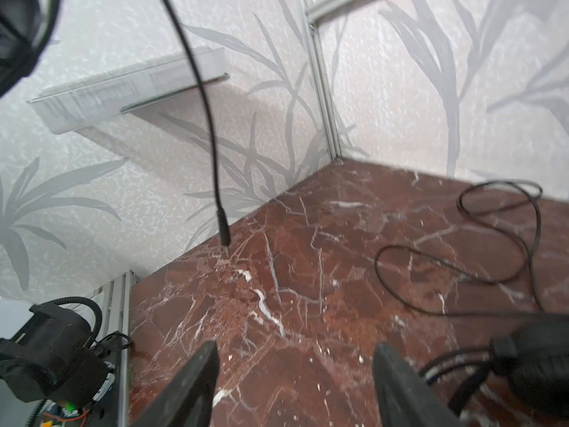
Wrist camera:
- What depth would a depth sensor at the camera report for pixel 145,346, in mm? A rough figure will do. Return JSON.
- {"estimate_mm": 435}
- Find out if pixel 47,390 is farther than 100 millimeters from the camera
Return JSON.
- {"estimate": true}
- Depth reading at pixel 278,264, in mm? A rough figure will do. Return JSON.
- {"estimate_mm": 491}
- Who's closer to the camera, pixel 389,242 or pixel 409,121? Return JSON.
- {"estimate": "pixel 389,242"}
- Work out whether pixel 461,406 or pixel 235,247 is the more distant one. Return JSON.
- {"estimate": "pixel 235,247"}
- How far is pixel 235,247 located from pixel 389,242, in mm? A rough figure will do. Return JSON.
- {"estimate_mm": 348}
